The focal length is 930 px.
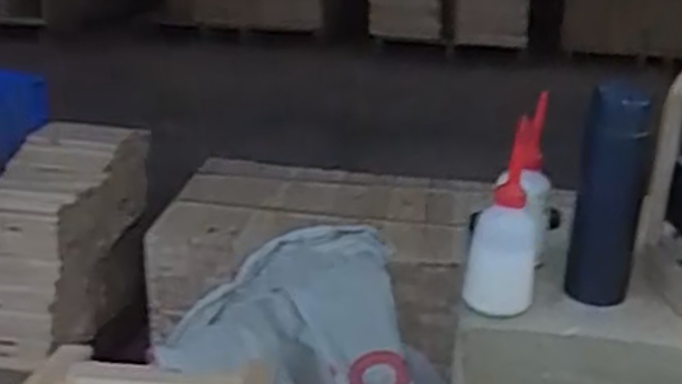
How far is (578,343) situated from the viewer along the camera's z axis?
0.817 m

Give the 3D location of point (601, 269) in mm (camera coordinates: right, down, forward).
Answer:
(264, 79, 927)

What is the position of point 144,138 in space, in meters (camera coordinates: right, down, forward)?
(-0.441, -0.121, 2.123)

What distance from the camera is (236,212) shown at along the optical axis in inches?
75.56

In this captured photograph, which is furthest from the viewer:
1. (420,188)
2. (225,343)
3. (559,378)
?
(420,188)

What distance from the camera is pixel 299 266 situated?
1367 mm

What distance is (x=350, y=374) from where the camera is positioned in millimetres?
1199

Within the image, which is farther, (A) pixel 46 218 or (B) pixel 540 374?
(A) pixel 46 218

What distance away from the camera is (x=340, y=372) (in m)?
1.200

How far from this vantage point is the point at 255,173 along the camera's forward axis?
6.887 feet

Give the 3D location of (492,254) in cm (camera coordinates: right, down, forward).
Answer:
(14.4, 5.9, 87.3)

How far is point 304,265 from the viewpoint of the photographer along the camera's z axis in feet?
4.501

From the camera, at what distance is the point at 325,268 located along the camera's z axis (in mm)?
1362

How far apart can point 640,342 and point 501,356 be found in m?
0.128

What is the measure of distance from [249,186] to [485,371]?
134.2cm

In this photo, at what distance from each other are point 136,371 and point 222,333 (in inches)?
18.02

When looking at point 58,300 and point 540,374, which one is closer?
point 540,374

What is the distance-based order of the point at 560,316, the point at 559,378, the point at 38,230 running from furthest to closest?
the point at 38,230 > the point at 560,316 > the point at 559,378

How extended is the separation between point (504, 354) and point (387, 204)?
3.616 ft

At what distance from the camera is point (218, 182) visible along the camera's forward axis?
6.782 ft

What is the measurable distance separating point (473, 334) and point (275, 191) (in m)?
1.230

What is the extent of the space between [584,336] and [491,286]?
4.05 inches

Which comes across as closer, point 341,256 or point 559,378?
point 559,378
